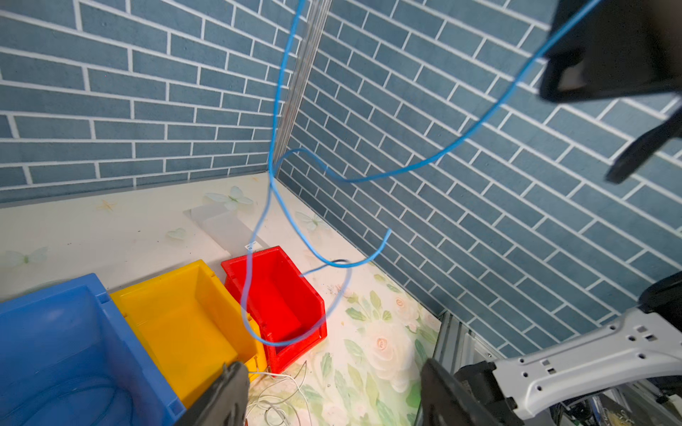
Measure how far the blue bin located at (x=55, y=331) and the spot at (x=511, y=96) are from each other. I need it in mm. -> about 775 millimeters
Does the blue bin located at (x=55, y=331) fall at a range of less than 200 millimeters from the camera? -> no
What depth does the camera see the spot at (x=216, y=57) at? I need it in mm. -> about 514 millimeters
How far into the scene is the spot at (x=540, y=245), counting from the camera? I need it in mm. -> about 528 millimeters
